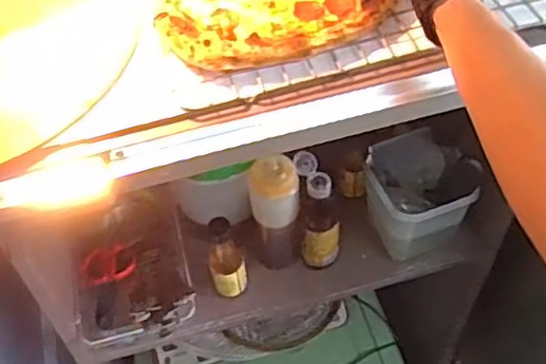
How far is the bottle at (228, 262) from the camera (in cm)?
91.4
